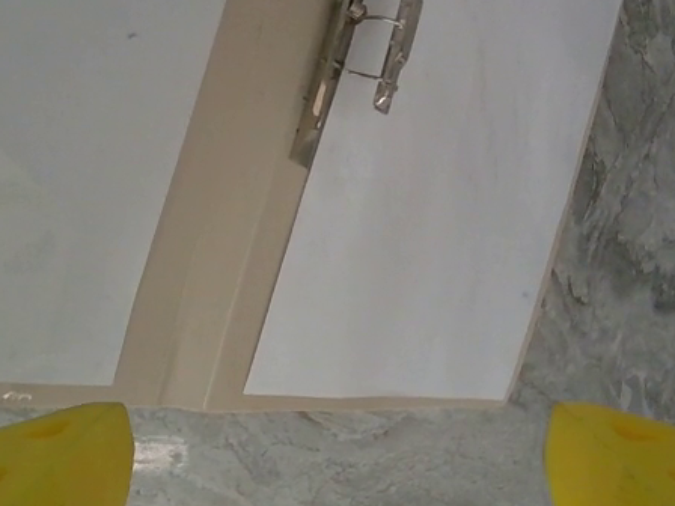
the spot at column 244, row 181 depth value: 22.7 cm
the spot at column 302, row 317 distance from lens: 26.3 cm
lens-to-spot at column 107, row 106 distance: 18.8 cm
the spot at column 555, row 195 depth: 38.0 cm
camera proximity the spot at column 412, row 82 vs the spot at column 636, row 466: the spot at column 636, row 466
the spot at column 348, row 470 depth (from camera): 30.9 cm
